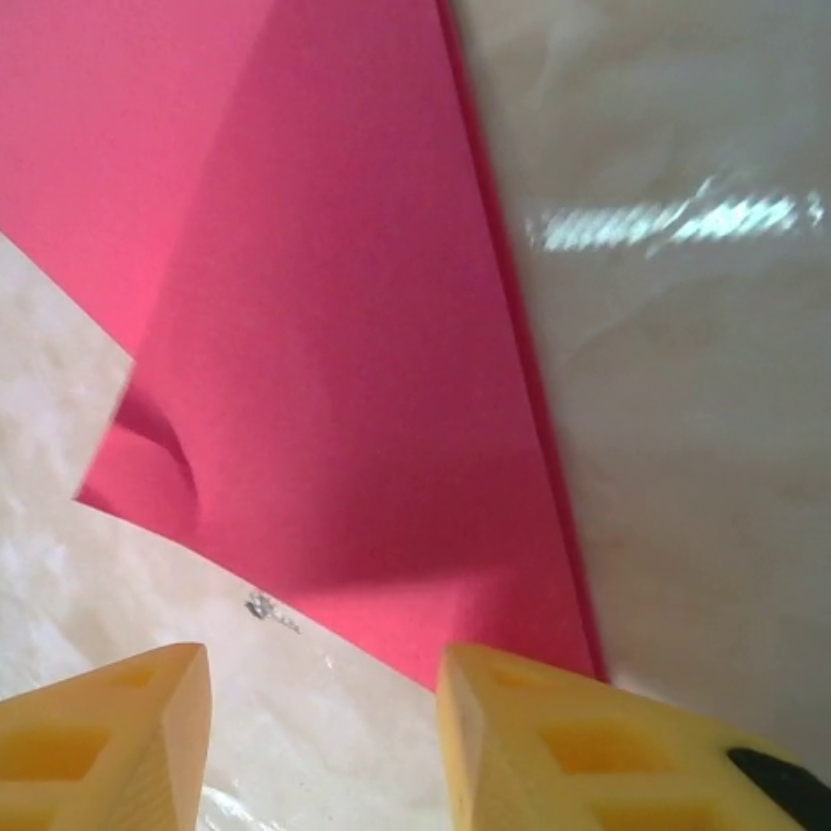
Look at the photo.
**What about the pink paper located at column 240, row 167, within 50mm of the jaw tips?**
No

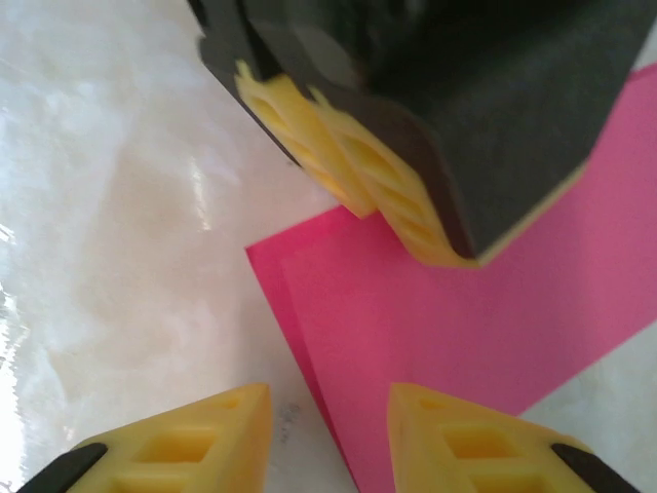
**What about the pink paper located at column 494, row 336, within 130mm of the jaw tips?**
Yes

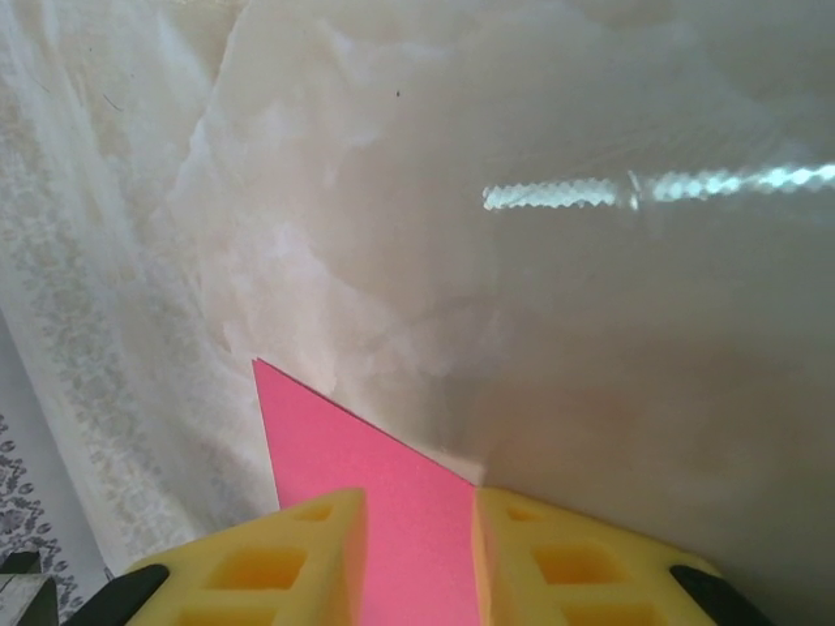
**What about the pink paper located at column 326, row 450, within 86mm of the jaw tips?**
Yes

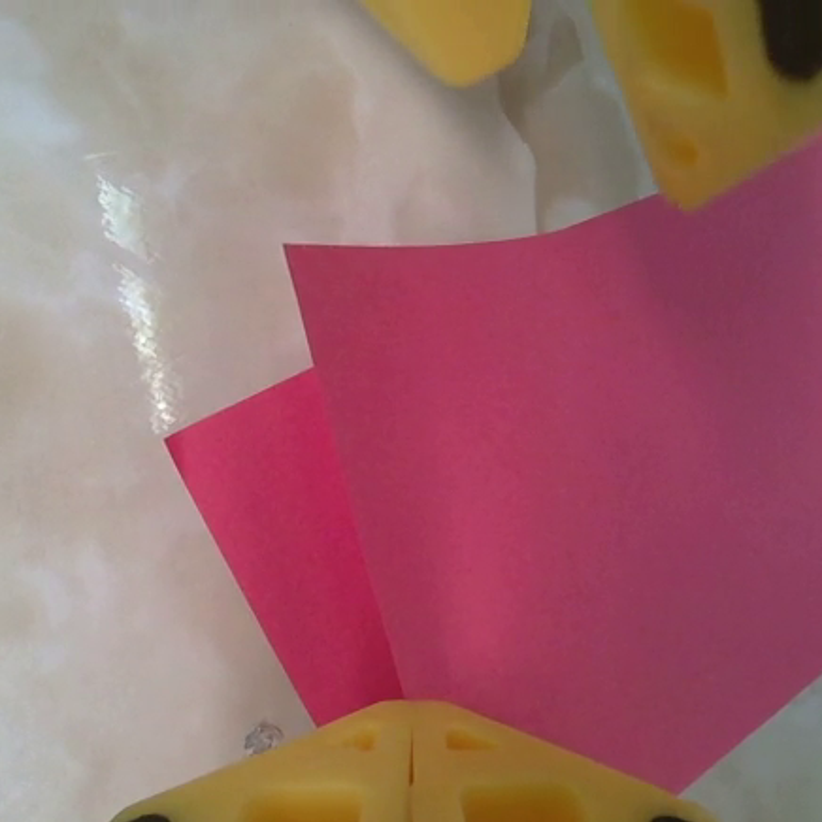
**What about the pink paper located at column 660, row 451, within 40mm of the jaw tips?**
No

